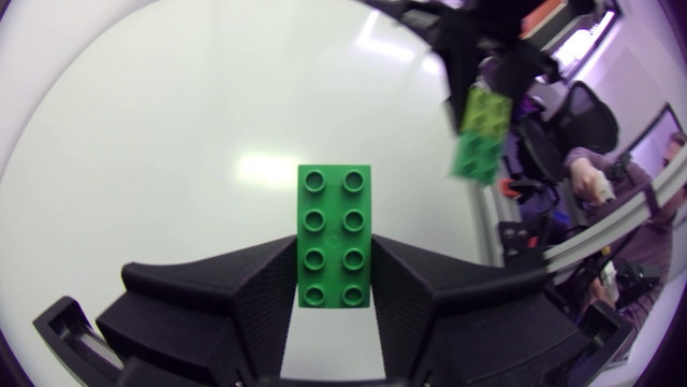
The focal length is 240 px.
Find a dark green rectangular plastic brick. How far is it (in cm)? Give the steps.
Position in the image: (334, 237)
Endpoints: (296, 236), (370, 236)
Apparent size = 370 − 296 = 74 px
Physical size ≈ 3.1 cm
Depth = focal length × physical size ÷ apparent size = 240 × 3.1 ÷ 74 = 10.1 cm
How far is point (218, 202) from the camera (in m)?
0.236
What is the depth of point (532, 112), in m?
1.199
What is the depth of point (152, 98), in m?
0.276
